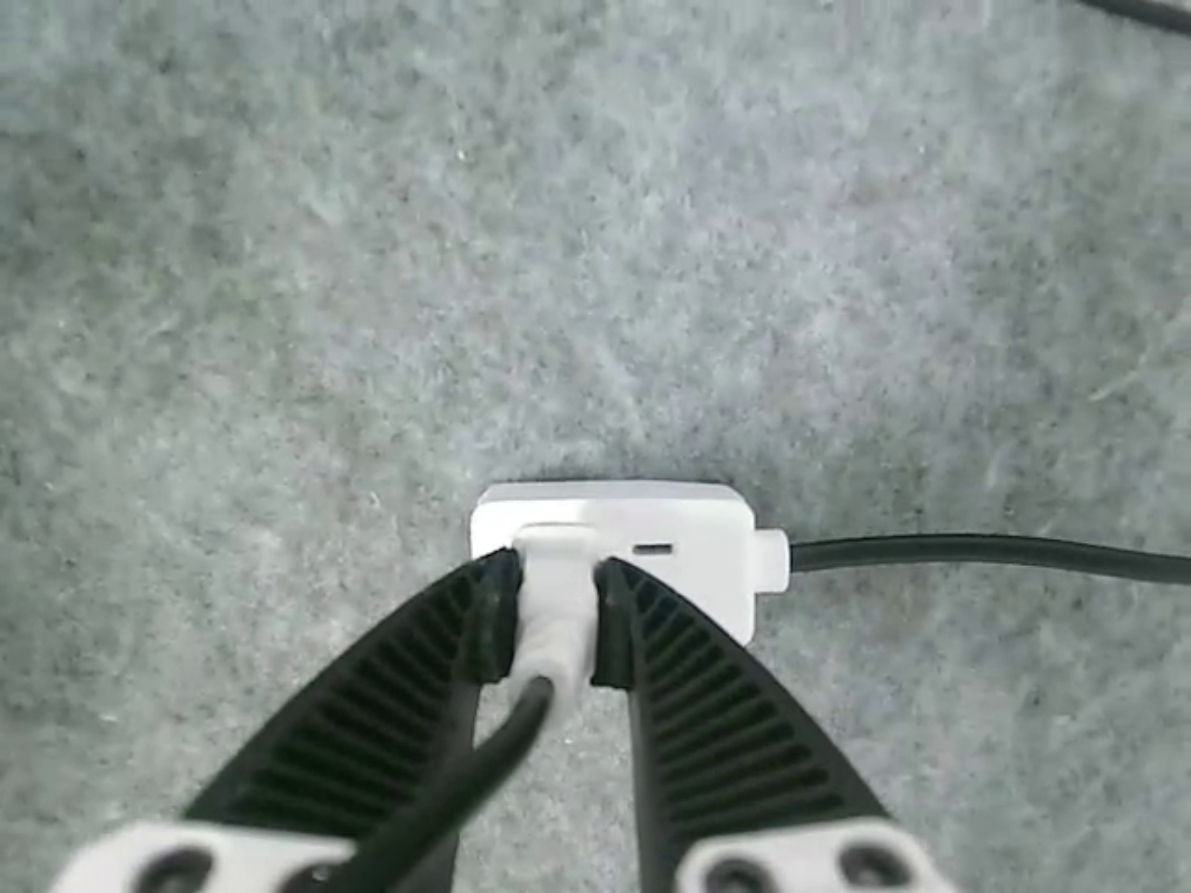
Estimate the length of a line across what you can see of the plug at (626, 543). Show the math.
Physical span ≈ 5.6 cm
Edges: (473, 514), (788, 574)
Span in the image = √((788 − 473)² + (574 − 514)²) = 321 px
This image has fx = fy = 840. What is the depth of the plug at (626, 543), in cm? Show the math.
Depth = focal length × physical span ÷ span in the image = 840 × 5.6 ÷ 321 = 14.7 cm
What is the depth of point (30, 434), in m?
0.154
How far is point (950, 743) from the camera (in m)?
0.175
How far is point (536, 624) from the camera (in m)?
0.116
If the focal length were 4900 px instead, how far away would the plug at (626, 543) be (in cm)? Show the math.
Depth = focal length × physical span ÷ span in the image = 4900 × 5.6 ÷ 321 = 85.5 cm
